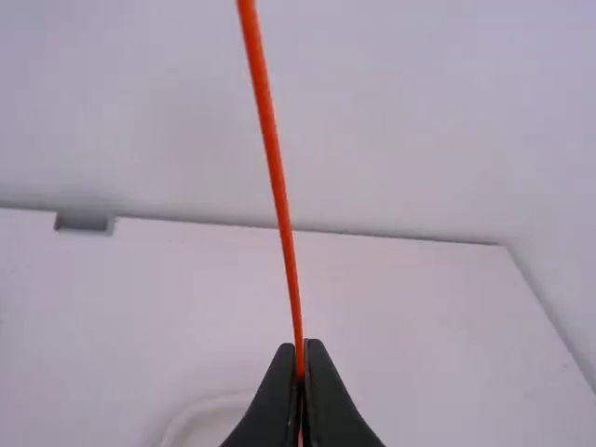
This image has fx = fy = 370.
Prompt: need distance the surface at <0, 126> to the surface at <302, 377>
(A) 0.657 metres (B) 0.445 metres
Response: (B) 0.445 metres

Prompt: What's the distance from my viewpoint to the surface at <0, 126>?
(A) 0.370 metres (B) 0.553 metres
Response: (A) 0.370 metres

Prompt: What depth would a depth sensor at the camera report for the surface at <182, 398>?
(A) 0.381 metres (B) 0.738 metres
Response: (A) 0.381 metres

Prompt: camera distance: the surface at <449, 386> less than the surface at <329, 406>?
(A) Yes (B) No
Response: (B) No

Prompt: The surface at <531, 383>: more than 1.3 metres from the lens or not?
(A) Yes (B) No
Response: (B) No

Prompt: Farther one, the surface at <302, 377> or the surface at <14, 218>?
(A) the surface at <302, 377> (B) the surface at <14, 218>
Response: (B) the surface at <14, 218>

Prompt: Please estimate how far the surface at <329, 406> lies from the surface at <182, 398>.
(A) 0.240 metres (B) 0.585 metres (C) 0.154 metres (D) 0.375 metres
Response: (D) 0.375 metres

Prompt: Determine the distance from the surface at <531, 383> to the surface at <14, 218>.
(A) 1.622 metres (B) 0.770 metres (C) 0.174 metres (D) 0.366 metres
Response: (B) 0.770 metres

